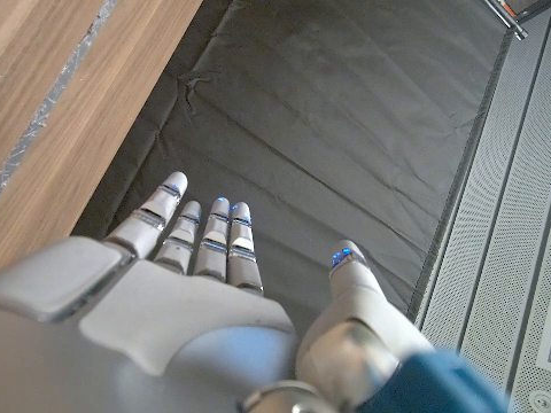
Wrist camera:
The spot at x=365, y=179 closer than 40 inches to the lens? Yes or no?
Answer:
Yes.
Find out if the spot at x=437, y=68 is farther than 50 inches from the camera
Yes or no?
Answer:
No.
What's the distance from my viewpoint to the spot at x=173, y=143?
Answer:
About 20.2 inches.
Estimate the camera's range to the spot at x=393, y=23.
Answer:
About 29.5 inches.
